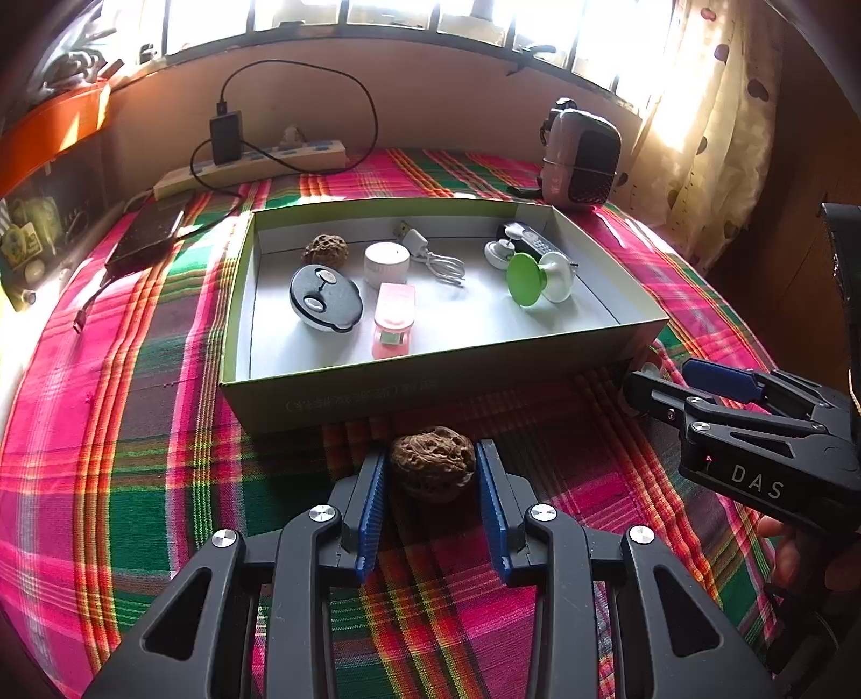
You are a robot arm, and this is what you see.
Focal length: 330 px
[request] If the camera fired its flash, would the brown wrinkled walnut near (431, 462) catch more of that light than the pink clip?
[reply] Yes
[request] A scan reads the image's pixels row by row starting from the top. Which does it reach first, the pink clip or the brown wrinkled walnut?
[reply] The pink clip
